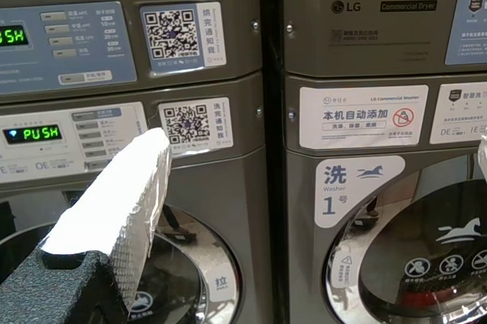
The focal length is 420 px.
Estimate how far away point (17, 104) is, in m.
0.539
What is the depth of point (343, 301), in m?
0.870
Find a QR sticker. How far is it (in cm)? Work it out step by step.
Position in the image: (169, 24)
Opposite edges: (147, 36), (197, 32)
Size in the image = √((197 − 147)² + (36 − 32)²) = 50 px
Real size ≈ 6.4 cm
Depth = focal length × real size ÷ size in the image = 420 × 6.4 ÷ 50 = 53.8 cm
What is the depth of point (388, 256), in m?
0.828
